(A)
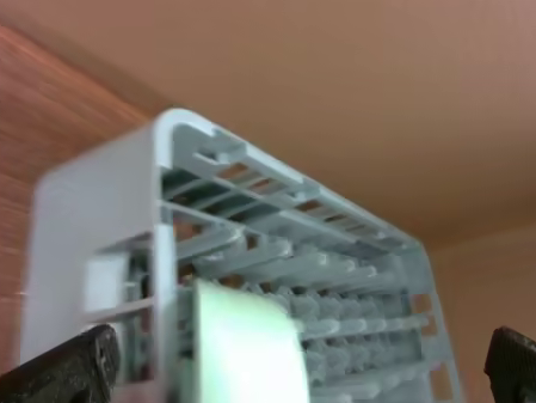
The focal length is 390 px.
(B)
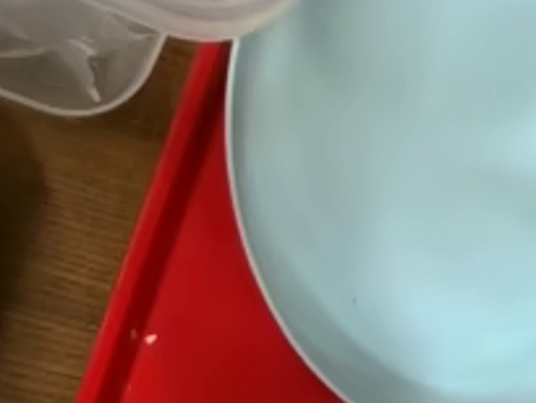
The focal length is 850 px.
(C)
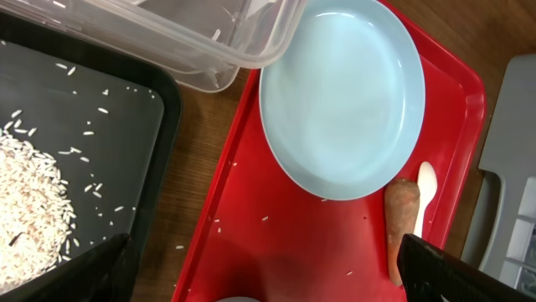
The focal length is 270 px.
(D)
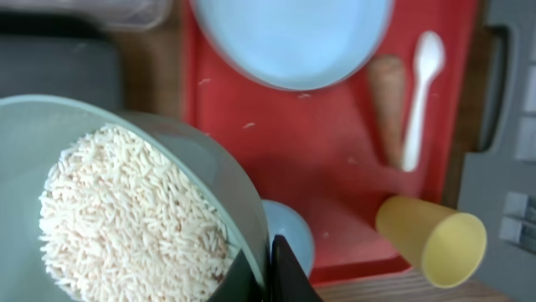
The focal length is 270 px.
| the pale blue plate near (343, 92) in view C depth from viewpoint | 26.5cm |
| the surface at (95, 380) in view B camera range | 22.0cm |
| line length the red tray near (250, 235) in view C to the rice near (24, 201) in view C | 16.4cm |
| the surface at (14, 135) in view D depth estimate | 9.4cm |
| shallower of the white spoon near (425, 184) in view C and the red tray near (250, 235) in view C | the red tray |
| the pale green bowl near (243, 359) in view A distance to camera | 15.3cm |
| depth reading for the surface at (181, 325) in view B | 23.2cm |
